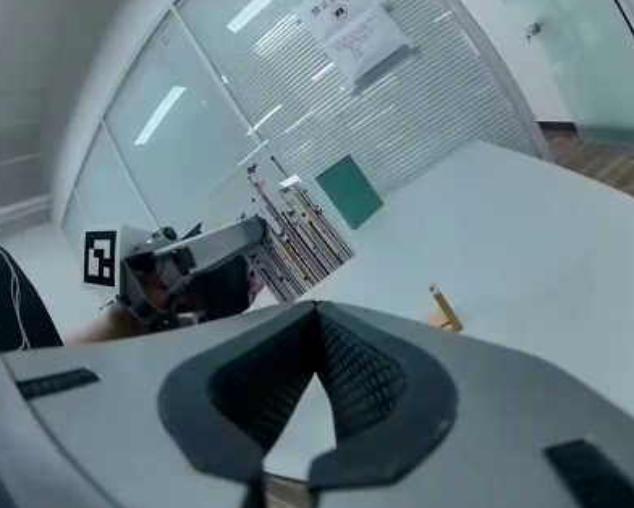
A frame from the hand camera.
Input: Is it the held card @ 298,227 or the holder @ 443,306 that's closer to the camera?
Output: The held card.
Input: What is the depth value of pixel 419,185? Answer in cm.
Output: About 84.9 cm.
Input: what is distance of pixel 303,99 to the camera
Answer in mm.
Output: About 969 mm.
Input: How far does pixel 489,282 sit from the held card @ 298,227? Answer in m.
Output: About 0.278 m.
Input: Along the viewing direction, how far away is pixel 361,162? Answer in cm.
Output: About 104.3 cm.
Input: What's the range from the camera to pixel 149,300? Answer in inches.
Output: About 8.2 in.
